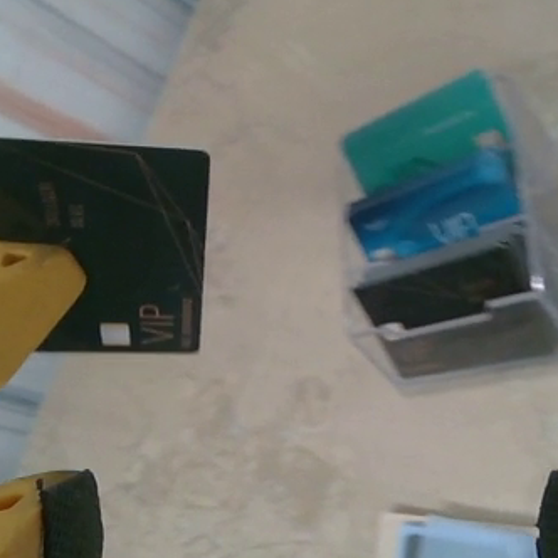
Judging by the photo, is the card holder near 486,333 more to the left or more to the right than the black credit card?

Right.

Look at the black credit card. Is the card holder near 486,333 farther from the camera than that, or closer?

Farther.

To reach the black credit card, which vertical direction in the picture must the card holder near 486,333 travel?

Up.

